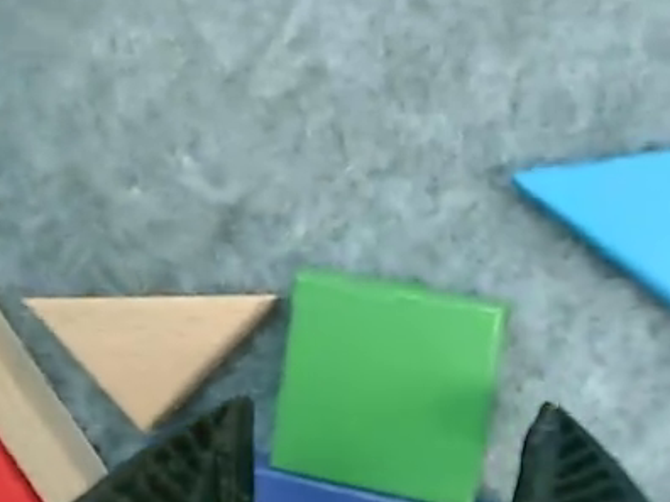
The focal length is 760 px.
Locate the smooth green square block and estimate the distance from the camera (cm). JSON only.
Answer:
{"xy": [389, 364], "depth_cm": 12.6}

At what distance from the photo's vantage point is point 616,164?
12.1 cm

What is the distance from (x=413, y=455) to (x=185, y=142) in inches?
2.73

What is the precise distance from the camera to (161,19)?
0.142m

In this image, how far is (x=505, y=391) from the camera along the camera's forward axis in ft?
0.438

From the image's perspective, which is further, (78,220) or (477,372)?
(78,220)

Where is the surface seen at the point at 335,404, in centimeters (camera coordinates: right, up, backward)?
(0.0, -2.6, -12.8)

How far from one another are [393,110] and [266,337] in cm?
4.7

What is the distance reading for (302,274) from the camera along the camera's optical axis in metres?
0.129

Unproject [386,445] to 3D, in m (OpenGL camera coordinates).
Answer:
(0.009, -0.033, -0.127)

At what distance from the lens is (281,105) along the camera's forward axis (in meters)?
0.138

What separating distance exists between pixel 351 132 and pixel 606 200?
0.044 m

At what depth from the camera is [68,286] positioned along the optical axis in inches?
5.74

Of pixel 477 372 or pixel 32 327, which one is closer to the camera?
pixel 477 372

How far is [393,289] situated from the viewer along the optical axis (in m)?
0.127

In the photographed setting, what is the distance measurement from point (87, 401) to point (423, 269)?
70 millimetres

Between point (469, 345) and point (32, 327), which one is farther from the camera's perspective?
point (32, 327)

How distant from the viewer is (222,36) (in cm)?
14.0
